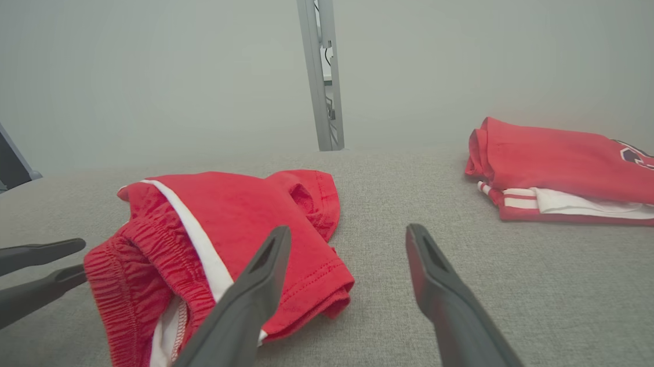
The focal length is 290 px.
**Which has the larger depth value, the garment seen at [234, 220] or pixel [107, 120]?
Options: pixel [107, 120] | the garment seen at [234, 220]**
pixel [107, 120]

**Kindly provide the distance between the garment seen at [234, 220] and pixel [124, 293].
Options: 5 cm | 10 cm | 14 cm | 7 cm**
7 cm

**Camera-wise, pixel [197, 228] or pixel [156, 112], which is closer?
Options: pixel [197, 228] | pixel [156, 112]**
pixel [197, 228]

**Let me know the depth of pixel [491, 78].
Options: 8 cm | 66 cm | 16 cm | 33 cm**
66 cm

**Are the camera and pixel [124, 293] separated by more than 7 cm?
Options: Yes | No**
Yes

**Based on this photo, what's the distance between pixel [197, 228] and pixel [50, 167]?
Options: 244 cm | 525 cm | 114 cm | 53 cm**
114 cm

